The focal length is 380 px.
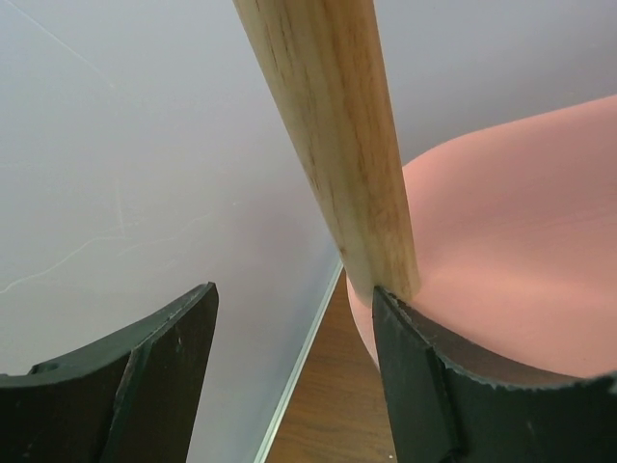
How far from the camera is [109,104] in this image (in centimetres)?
21.0

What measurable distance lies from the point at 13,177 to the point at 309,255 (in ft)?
0.965

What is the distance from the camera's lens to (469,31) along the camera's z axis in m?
0.349

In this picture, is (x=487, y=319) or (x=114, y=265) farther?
(x=114, y=265)

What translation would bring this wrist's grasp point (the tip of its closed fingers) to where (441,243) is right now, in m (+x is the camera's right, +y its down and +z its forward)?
(0.065, -0.020, 0.020)

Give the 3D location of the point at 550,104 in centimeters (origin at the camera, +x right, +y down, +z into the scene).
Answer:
(23.9, -13.1, 37.6)

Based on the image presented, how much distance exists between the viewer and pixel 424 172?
19.3cm

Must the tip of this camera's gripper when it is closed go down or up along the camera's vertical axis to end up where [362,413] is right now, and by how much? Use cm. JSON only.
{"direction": "down", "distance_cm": 12.9}

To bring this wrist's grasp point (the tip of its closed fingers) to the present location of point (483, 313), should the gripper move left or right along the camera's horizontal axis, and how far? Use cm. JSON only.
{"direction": "right", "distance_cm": 7.3}

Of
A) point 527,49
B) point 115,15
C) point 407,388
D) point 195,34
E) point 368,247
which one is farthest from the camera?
point 527,49

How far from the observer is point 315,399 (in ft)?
1.120

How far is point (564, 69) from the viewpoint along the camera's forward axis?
348 mm

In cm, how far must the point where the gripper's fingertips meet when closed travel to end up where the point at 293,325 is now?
25.8

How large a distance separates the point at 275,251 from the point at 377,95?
11.44 inches

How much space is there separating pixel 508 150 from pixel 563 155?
24mm

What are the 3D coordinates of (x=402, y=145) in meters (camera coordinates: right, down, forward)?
(0.110, -0.112, 0.472)

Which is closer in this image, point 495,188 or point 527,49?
point 495,188

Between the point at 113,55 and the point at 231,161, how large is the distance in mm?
113

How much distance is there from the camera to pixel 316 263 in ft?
1.432

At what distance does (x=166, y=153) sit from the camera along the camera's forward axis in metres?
0.248

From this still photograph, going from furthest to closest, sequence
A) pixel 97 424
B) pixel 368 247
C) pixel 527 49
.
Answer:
pixel 527 49 > pixel 368 247 > pixel 97 424

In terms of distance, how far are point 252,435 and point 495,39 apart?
427mm

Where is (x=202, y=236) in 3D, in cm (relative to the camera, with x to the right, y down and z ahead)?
(-8.5, 0.2, 28.5)

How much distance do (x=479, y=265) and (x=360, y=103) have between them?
4.00 inches

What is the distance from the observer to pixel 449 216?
175 millimetres

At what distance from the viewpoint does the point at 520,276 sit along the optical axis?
151 mm

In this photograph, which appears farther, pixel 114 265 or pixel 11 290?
pixel 114 265
